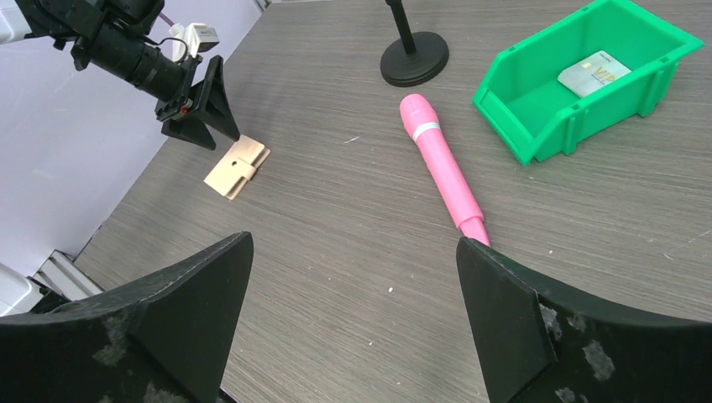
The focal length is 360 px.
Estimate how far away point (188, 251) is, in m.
0.56
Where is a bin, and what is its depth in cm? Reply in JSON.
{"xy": [550, 50], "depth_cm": 42.6}
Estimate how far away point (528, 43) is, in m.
0.41
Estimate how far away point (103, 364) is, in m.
0.07
